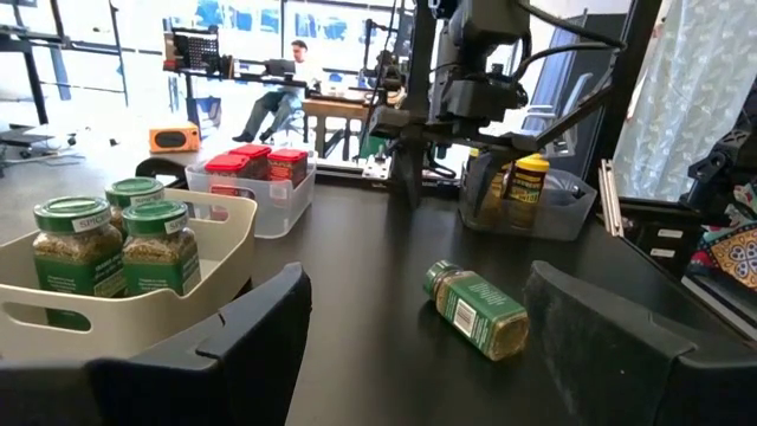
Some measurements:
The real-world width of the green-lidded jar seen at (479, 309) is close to 52 millimetres.
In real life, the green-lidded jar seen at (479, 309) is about 110 millimetres long.
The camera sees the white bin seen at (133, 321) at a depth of 262 millimetres.
